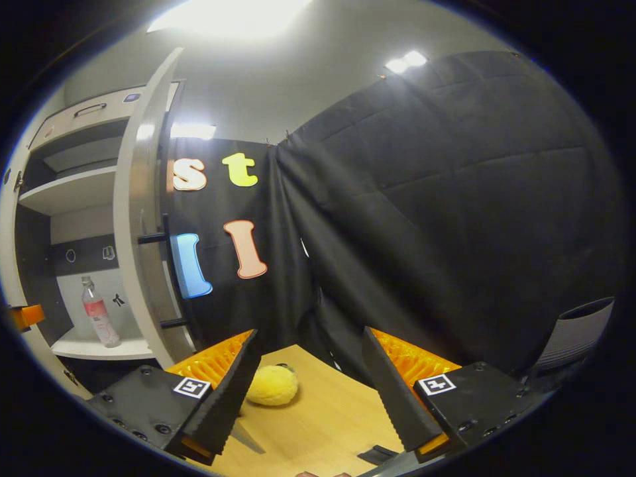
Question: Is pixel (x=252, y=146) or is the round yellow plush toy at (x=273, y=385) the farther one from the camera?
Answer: pixel (x=252, y=146)

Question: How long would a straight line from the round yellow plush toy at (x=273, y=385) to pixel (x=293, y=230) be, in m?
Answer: 0.901 m

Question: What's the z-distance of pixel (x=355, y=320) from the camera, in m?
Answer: 0.933 m

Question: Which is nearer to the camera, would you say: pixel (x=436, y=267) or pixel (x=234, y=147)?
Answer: pixel (x=436, y=267)

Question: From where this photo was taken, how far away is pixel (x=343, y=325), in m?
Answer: 1.002 m

